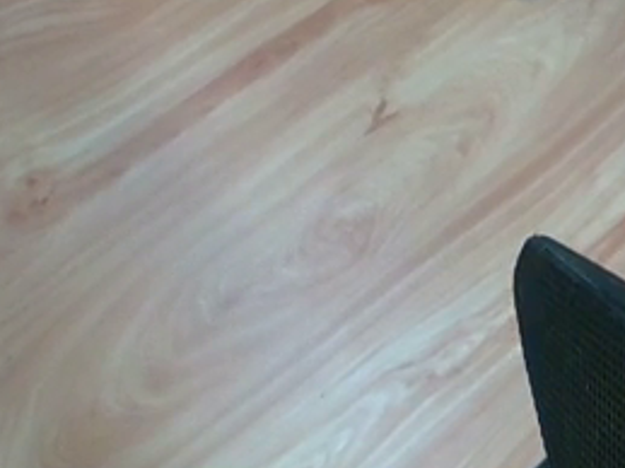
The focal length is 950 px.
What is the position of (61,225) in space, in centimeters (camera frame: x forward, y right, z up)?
(46.7, -12.6, 0.4)

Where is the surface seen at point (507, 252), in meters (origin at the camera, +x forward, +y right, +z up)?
(0.548, 0.110, -0.009)

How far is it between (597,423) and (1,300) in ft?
1.253

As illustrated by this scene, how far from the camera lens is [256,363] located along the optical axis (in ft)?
1.612

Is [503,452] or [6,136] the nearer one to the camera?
[6,136]

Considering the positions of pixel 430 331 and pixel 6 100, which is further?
pixel 430 331

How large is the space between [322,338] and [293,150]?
0.101m

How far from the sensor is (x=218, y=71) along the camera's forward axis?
504 millimetres

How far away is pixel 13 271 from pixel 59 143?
2.68 inches

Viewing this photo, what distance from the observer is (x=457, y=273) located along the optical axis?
0.535 metres

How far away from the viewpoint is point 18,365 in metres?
0.452

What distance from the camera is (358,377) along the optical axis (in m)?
0.508

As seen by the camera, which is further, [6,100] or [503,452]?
[503,452]

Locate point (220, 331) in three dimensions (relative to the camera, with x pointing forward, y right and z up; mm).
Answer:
(487, -47, -49)

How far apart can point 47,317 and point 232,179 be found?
118 millimetres

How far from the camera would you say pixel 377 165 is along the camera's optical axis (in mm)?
528

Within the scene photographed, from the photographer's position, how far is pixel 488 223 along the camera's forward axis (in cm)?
54.6

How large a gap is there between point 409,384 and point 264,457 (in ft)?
0.286

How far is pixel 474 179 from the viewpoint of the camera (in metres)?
0.546

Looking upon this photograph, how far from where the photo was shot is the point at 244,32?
20.15 inches

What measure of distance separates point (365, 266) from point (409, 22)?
0.478 ft
